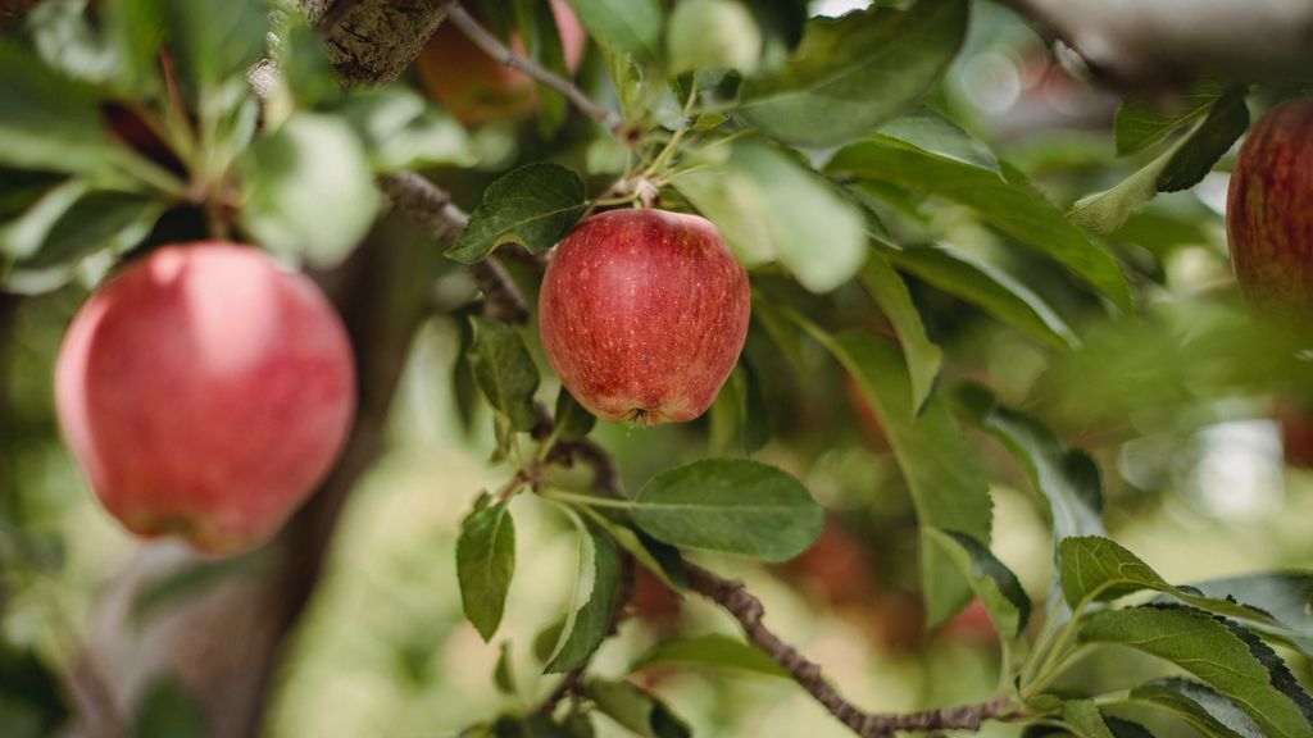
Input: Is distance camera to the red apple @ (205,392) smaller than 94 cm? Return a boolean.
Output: True
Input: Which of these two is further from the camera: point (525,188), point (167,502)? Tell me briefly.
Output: Looks like point (167,502).
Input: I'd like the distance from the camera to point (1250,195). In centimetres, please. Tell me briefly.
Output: Roughly 33.2 cm from the viewpoint.
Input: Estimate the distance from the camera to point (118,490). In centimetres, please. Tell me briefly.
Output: Depth: 39.8 cm.
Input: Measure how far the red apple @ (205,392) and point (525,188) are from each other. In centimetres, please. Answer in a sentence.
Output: It's about 11.6 cm.
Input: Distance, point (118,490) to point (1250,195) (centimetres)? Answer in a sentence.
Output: I'd say 27.5 cm.
